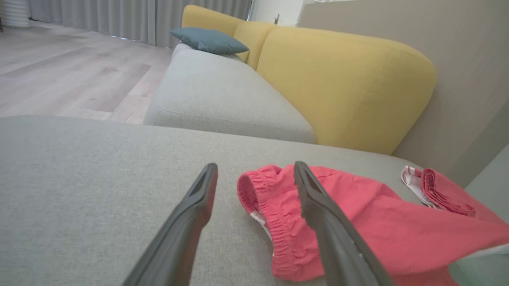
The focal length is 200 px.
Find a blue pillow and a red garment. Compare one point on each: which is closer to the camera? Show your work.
Blue pillow: pixel (209, 41), depth ≈ 145.6 cm
Red garment: pixel (418, 236), depth ≈ 20.3 cm
Compare the depths: 20.3 < 145.6
Closer: red garment
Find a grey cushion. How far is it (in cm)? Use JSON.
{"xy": [214, 97], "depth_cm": 62.2}
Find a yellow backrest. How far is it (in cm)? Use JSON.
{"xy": [354, 80], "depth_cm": 61.9}
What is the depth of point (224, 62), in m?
1.160
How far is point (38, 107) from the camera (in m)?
0.906
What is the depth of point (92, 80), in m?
1.331
